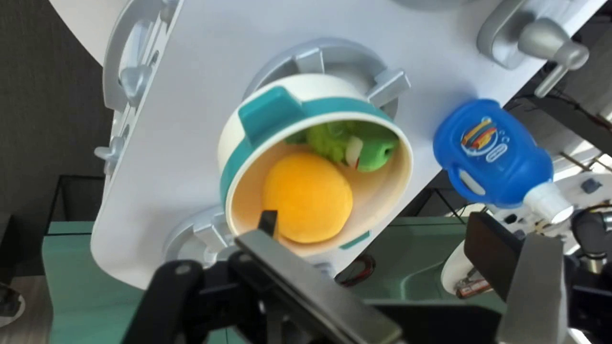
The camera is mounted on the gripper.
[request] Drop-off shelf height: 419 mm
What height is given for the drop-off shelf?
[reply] The drop-off shelf height is given as 419 mm.
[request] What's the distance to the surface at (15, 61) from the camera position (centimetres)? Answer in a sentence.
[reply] The photo places the surface at (15, 61) at a depth of 118.8 centimeters.
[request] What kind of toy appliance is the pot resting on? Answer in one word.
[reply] Stove
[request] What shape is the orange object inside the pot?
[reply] The orange object is round, like a ball.
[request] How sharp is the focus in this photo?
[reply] Somewhat soft and slightly blurry
